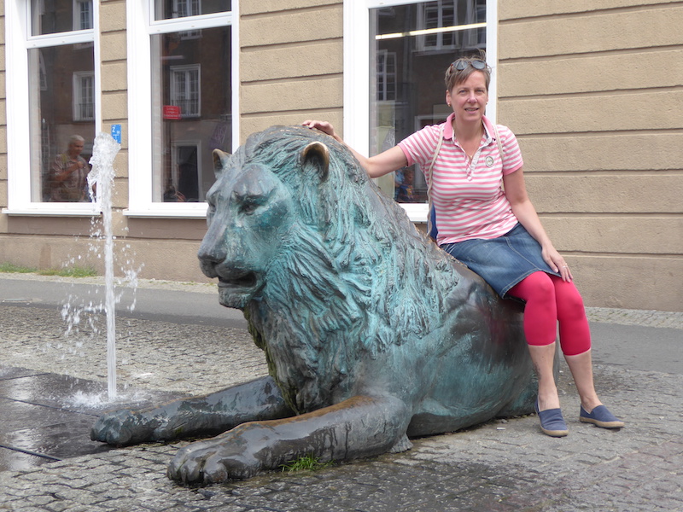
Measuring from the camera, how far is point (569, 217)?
8812 millimetres

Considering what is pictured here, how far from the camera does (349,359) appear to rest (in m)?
3.32

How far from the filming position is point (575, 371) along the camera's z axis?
3943mm

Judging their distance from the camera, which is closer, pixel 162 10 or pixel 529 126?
pixel 529 126

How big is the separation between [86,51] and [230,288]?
35.1 ft

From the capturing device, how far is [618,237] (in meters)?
8.55

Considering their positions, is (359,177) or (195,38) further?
(195,38)

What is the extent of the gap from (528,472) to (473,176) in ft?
4.41

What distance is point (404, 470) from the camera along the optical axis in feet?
10.5

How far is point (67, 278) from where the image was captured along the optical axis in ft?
38.8

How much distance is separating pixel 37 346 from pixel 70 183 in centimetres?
711

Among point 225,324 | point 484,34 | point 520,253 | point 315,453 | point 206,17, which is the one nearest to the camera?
point 315,453

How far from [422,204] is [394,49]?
1924 millimetres

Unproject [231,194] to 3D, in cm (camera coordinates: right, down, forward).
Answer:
(-39, -22, 316)

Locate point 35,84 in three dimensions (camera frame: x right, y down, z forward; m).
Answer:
(-4.68, -2.62, 13.55)

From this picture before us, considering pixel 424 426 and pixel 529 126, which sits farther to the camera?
pixel 529 126

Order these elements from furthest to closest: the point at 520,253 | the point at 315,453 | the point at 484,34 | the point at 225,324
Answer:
the point at 484,34, the point at 225,324, the point at 520,253, the point at 315,453

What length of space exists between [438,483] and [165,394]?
2.15 metres

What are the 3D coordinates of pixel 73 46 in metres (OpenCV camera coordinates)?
(-3.94, -3.09, 13.04)

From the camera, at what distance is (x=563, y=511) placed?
2.79 metres

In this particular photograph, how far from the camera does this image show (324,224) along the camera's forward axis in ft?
10.8

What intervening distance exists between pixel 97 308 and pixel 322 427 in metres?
6.49

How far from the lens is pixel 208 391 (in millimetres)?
4887
